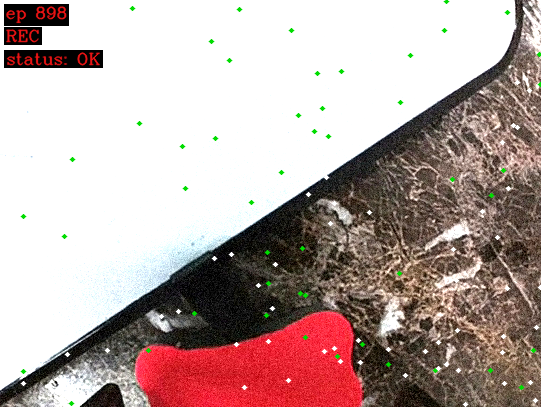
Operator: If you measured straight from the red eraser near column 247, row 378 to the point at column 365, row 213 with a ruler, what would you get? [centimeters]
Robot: 7.3 cm or so.
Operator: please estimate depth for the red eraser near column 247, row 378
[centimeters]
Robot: Maybe 10.2 cm.
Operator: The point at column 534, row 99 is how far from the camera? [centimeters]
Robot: Close to 15.1 cm.
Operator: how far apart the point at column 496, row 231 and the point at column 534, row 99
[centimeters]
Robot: 7.8 cm
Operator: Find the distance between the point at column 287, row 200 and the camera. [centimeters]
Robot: It's about 10.3 cm away.
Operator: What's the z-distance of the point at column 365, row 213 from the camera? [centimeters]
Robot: The point at column 365, row 213 sits about 13.5 cm away.
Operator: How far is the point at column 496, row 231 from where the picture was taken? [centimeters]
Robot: Around 13.6 cm.
